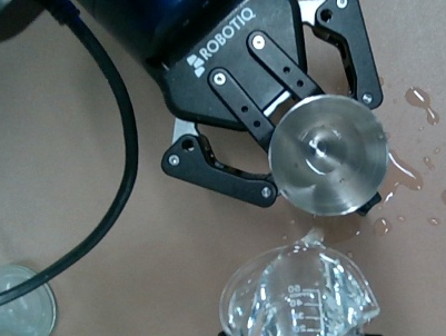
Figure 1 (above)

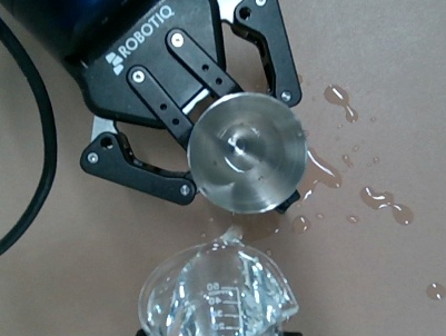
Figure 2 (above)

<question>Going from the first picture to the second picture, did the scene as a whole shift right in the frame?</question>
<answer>no</answer>
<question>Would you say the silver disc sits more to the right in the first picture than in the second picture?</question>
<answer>yes</answer>
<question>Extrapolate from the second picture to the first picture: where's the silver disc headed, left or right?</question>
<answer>right</answer>
